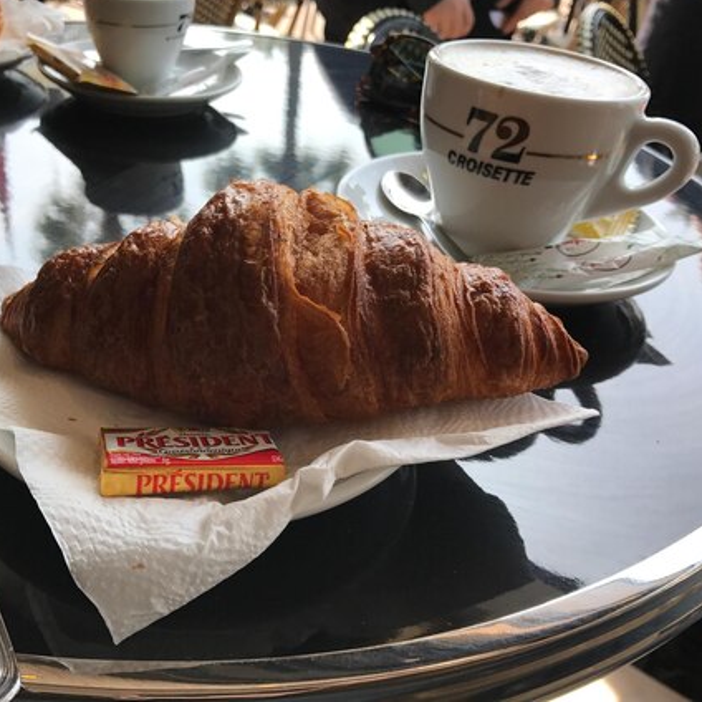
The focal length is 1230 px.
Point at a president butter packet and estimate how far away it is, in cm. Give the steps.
Pixel: (186, 461)
Edges: (101, 462), (283, 459)
Span in the image = √((283 - 101)² + (462 - 459)²) = 182 px
Actual span ≈ 4.9 cm
Depth = focal length × actual span / span in the image = 1230 × 4.9 / 182 = 33.1 cm
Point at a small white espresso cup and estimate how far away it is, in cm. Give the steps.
Pixel: (537, 143)
Edges: (421, 133), (696, 153)
Span in the image = √((696 - 421)² + (153 - 133)²) = 276 px
Actual span ≈ 10.6 cm
Depth = focal length × actual span / span in the image = 1230 × 10.6 / 276 = 47.2 cm
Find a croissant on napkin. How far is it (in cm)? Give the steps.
Pixel: (283, 317)
Edges: (5, 302), (581, 351)
Span in the image = √((581 - 5)² + (351 - 302)²) = 578 px
Actual span ≈ 16.5 cm
Depth = focal length × actual span / span in the image = 1230 × 16.5 / 578 = 35.1 cm
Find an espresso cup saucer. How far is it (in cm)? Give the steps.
Pixel: (413, 164)
Edges: (343, 177), (654, 287)
Span in the image = √((654 - 343)² + (287 - 177)²) = 330 px
Actual span ≈ 13.7 cm
Depth = focal length × actual span / span in the image = 1230 × 13.7 / 330 = 51.1 cm
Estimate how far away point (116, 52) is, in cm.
61.1
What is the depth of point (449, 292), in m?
0.360
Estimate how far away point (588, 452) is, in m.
0.375
